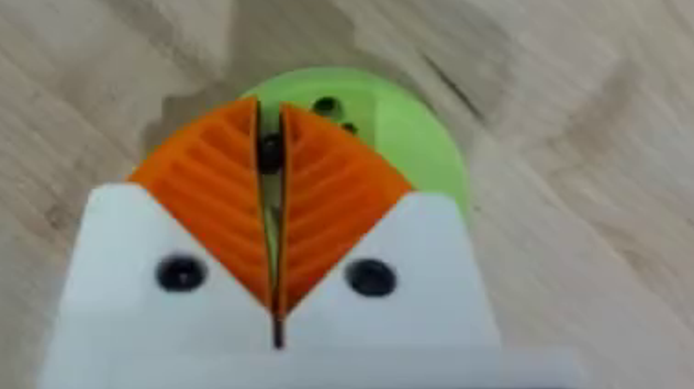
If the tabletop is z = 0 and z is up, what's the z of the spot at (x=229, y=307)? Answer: around 11.6 cm
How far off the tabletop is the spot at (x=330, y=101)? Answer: around 4.2 cm
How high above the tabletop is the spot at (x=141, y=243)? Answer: around 10.0 cm
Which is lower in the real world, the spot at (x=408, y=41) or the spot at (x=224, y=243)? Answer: the spot at (x=408, y=41)
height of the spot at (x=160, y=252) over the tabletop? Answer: around 10.2 cm
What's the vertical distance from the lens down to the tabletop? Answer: around 20.5 cm
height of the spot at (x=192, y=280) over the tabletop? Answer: around 10.7 cm
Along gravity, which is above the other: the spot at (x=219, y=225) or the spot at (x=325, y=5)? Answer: the spot at (x=219, y=225)
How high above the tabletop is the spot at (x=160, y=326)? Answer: around 11.9 cm
